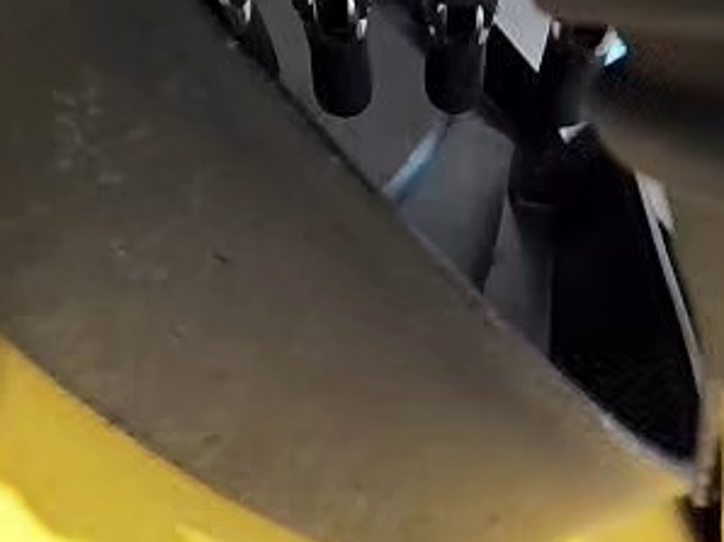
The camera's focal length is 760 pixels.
> How far from the camera would you say pixel column 236, row 98 is?
Options: 8.4 centimetres | 17.8 centimetres | 4.0 centimetres
8.4 centimetres
> I wonder if pixel column 295, row 275 is further away from the camera than pixel column 193, row 531.
Options: Yes | No
No
> Of pixel column 708, row 343 and pixel column 562, row 499, which has the smaller depth?
Options: pixel column 708, row 343 | pixel column 562, row 499
pixel column 708, row 343
> What is the Euclidean distance between pixel column 426, row 300 and pixel column 295, row 275?
1.6 centimetres
> How far from the camera would you say pixel column 426, row 300 is?
Options: 9.3 centimetres | 5.1 centimetres | 1.5 centimetres | 2.8 centimetres
9.3 centimetres
> Range to pixel column 6, row 15?
Options: 13.5 centimetres | 34.2 centimetres | 8.5 centimetres | 21.5 centimetres
8.5 centimetres
> If you measured straight from pixel column 236, row 98 to pixel column 708, row 343 with a ruler, what would you get?
Options: 9.6 centimetres | 3.3 centimetres | 5.6 centimetres
5.6 centimetres
